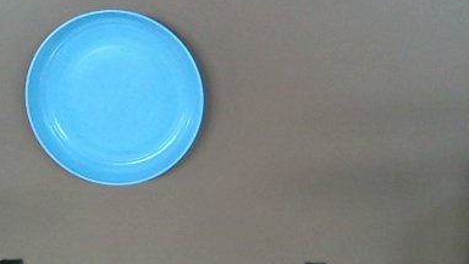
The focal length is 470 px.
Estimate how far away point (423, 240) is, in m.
0.577
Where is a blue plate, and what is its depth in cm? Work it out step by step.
Location: (114, 97)
Edges: (25, 97), (204, 97)
Span in pixels = 204 - 25 = 179 px
Physical span ≈ 20.3 cm
Distance = focal length × physical span / span in pixels = 470 × 20.3 / 179 = 53.3 cm
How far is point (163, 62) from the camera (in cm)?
53.7
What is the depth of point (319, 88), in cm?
54.4
